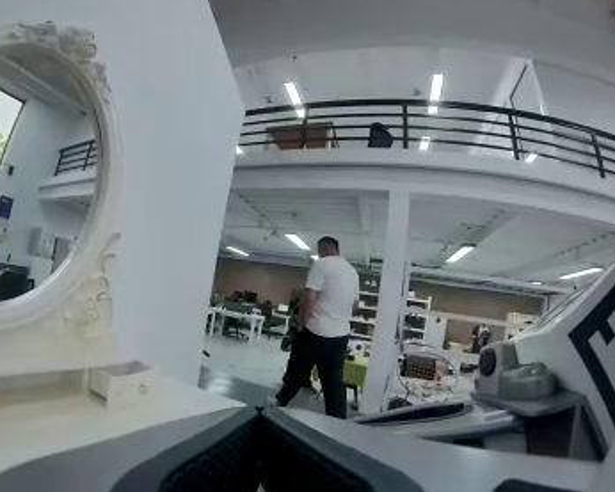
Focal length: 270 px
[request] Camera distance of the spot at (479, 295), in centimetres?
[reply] Approximately 567.6 centimetres.
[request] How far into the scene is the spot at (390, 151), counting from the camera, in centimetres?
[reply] Approximately 303.4 centimetres.
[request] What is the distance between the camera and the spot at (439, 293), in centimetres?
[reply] Somewhere near 585.4 centimetres.
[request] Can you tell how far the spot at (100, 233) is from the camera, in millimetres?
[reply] Close to 570 millimetres.
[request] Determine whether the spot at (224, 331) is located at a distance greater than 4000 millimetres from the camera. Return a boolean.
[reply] True
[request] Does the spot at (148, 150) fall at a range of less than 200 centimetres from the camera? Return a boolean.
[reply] True
